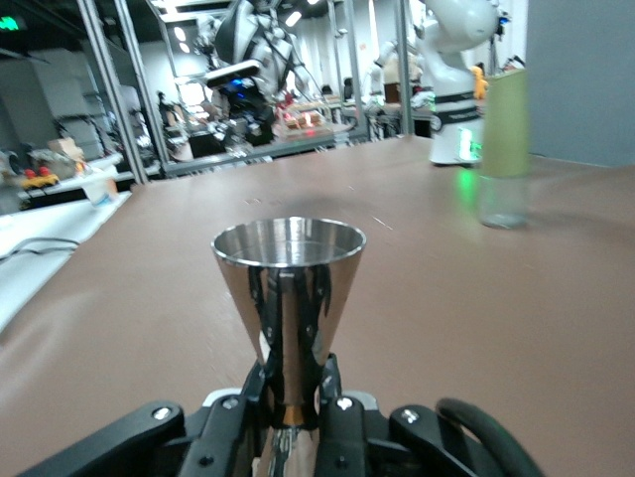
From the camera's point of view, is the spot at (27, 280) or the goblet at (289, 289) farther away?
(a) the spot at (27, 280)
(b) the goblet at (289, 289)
a
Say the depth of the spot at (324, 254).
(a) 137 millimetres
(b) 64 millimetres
a
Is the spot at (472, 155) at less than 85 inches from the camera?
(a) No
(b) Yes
b
